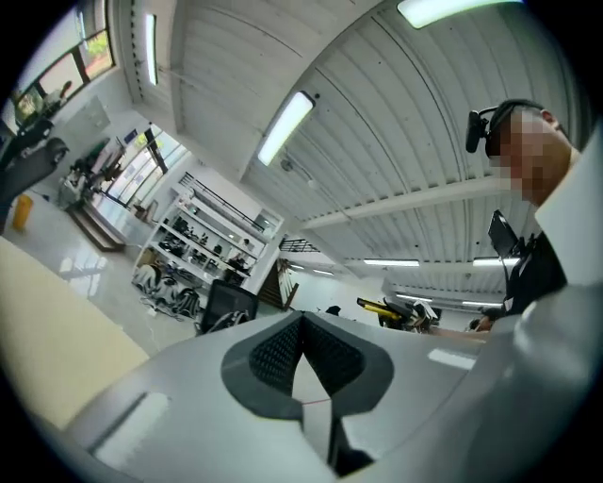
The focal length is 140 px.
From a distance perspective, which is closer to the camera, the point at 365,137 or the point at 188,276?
the point at 365,137

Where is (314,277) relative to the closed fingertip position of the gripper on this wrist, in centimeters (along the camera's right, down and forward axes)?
(67.7, 185.2, 695.6)

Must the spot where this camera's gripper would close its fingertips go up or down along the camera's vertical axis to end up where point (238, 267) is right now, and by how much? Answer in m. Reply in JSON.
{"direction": "down", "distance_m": 0.465}

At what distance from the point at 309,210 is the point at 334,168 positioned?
1375mm

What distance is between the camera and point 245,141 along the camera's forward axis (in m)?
2.073

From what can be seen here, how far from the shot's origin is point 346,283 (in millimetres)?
5563

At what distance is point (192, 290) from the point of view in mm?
1831

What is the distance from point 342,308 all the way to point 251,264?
391.8cm

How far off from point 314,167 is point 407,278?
4287 mm

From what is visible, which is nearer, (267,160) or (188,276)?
(267,160)

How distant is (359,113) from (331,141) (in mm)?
509

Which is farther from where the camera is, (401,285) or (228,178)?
(401,285)

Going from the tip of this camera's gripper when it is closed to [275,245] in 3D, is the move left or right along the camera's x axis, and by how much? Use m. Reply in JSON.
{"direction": "left", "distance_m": 0.602}

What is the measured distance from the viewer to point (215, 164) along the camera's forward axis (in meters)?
2.752

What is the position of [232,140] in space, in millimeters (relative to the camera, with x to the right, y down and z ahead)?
(-1242, -1822, 2140)

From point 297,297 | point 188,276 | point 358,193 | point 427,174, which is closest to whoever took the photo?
point 427,174

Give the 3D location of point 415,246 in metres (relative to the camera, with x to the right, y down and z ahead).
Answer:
(2.345, 0.132, 2.445)

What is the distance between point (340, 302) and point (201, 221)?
5.271 meters

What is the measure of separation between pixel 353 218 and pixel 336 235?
1.209 m

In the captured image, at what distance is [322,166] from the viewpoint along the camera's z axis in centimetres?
199.2

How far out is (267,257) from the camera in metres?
3.175

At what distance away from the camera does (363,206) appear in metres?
2.257

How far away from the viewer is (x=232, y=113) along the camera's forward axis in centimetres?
163.2

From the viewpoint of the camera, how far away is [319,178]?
223.6cm

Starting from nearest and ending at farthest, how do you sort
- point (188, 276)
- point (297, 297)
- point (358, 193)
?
point (358, 193) → point (188, 276) → point (297, 297)

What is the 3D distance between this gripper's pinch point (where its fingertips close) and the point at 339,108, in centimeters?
184.1

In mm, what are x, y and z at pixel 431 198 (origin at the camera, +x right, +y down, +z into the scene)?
(1575, -503, 1335)
